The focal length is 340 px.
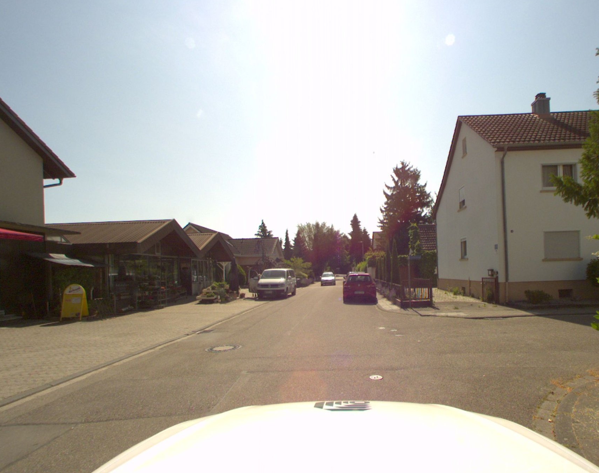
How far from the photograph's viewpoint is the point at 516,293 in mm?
13002

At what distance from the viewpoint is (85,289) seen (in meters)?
15.8

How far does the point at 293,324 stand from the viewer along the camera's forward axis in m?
10.1

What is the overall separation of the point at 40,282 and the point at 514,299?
19.8 metres

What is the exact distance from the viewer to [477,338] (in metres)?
7.03

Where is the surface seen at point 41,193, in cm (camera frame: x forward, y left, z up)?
(1612, 1078, 168)

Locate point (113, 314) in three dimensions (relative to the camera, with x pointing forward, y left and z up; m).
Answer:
(15.37, 7.82, -3.36)

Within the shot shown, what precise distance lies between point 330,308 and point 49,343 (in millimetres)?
9204

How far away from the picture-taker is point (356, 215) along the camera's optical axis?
6930 cm

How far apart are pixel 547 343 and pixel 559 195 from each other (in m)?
3.37

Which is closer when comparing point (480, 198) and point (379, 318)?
point (379, 318)

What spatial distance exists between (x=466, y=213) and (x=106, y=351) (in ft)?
53.4

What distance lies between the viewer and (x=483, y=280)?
1449 centimetres

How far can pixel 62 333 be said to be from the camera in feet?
36.3

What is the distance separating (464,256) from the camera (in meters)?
17.8

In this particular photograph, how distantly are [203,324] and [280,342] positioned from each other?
4.96 m

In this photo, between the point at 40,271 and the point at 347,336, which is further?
the point at 40,271

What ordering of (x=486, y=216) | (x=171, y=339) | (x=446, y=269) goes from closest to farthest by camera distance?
(x=171, y=339) < (x=486, y=216) < (x=446, y=269)

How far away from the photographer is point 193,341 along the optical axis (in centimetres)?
864

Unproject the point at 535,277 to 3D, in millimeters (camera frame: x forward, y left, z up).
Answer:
(12951, -9779, -1626)

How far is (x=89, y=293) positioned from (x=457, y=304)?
634 inches

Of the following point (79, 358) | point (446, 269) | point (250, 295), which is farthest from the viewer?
point (250, 295)

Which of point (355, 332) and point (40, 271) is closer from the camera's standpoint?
point (355, 332)
